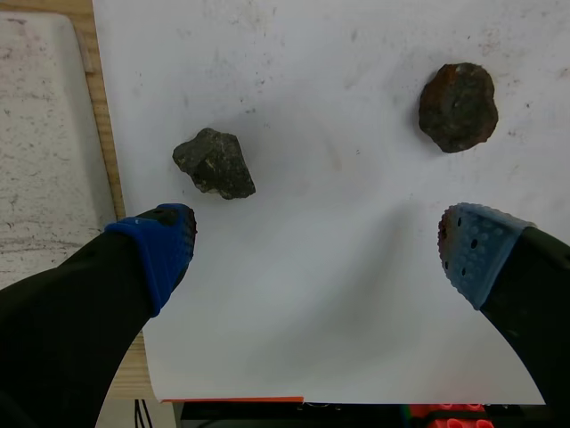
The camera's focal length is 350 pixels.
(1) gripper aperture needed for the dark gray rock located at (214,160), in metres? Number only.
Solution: 0.018
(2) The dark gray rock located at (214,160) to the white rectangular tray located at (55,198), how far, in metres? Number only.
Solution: 0.059
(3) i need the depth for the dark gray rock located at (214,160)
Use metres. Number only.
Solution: 0.108
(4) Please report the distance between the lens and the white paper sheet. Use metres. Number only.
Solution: 0.153
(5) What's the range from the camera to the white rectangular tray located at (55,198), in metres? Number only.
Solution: 0.119
